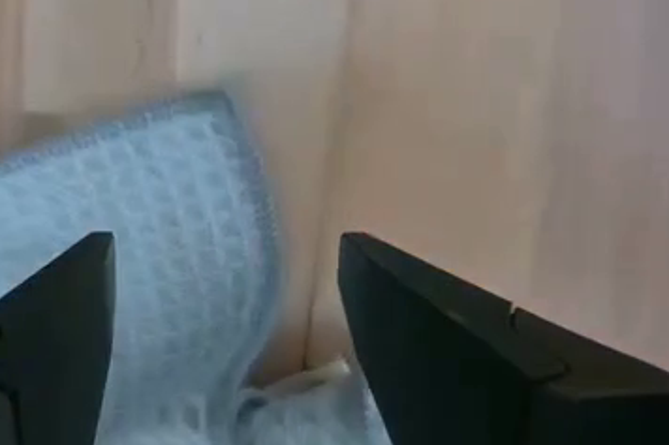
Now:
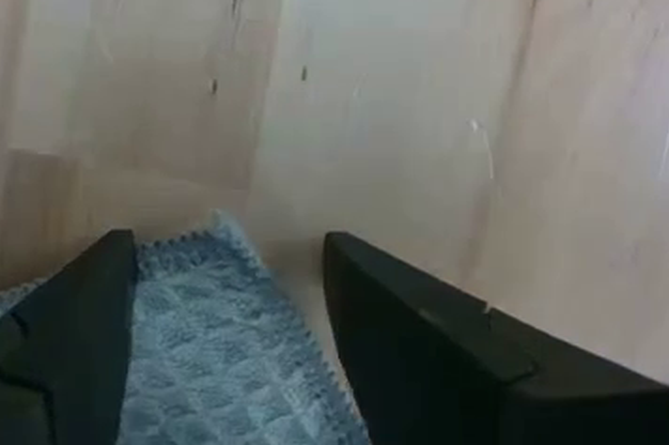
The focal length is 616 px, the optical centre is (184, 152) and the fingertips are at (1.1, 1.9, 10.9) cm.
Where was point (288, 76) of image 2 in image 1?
[188, 40]
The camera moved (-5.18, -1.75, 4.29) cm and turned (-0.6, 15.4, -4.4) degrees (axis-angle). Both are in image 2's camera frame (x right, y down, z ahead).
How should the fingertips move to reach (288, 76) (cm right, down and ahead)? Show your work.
Match in image 1: (188, 40)
Lens distortion: small
Without the rotation = (188, 40) rotated by (0.6, -15.4, 4.4) degrees = (28, 24)
Disparity in x = 28 − 288 = -260 px
Pixels from centre = 28 − 184 = -156 px
Depth = (focal length × move right − pixels from centre × move ahead) / disparity = (616 × (-5.18) − (-156) × 4.29) / (-260) = (-3190.88 − (-669.24)) / (-260) = -2521.64 / (-260) = 9.7 cm
Right of the camera = (x − centre x) × depth / focal length = (288 − 184) × 9.7 / 616 = 1.6 cm
Down from the camera = (y − centre y) × depth / focal length = (76 − 152) × 9.7 / 616 = -1.2 cm
Offset = (right, down, depth) − fingertips = (1.6, -1.2, 9.7) − (1.1, 1.9, 10.9) = (0.5, -3.1, -1.2) cm
Would the fingertips close on that exact spot? no
